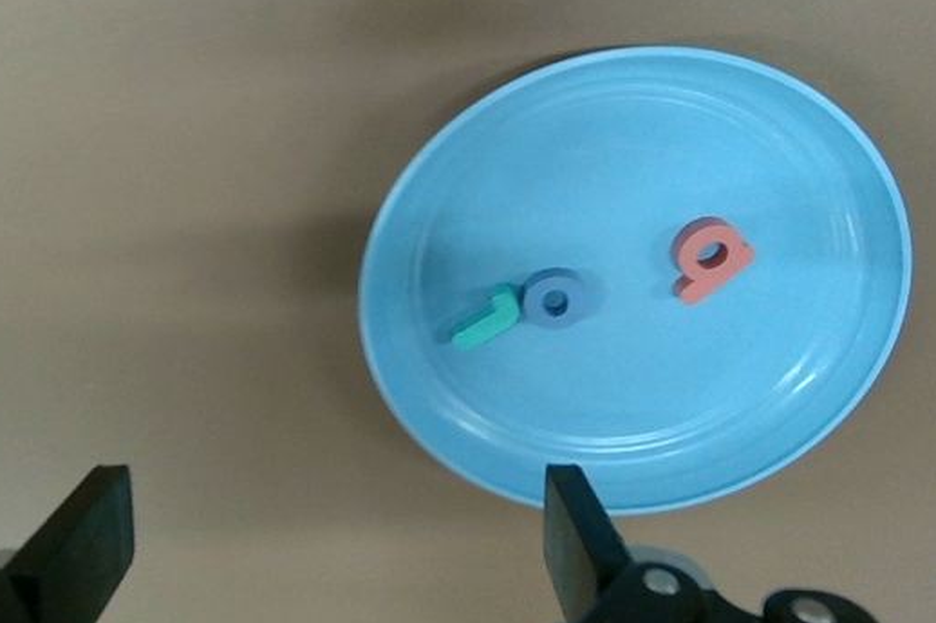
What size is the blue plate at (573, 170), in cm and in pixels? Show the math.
Physical span ≈ 19.5 cm
Opposite edges: (362, 279), (909, 279)
Span in the image = 909 − 362 = 547 px
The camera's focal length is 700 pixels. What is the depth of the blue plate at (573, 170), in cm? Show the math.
Depth = focal length × physical span / span in the image = 700 × 19.5 / 547 = 25.0 cm
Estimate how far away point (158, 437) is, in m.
0.330
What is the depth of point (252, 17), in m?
0.251
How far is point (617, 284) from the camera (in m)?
0.275
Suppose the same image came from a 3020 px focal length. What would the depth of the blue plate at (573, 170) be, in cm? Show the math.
Depth = focal length × physical span / span in the image = 3020 × 19.5 / 547 = 107.7 cm
